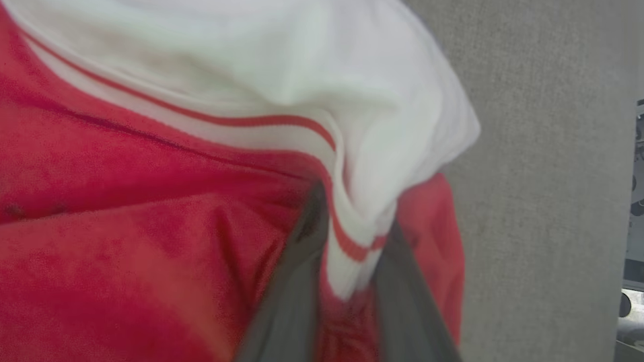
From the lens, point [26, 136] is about 92 mm away.
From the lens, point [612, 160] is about 134 mm away.
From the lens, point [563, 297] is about 125 mm away.
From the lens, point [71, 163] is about 94 mm away.
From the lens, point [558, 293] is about 125 mm away.
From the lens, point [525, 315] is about 122 mm away.
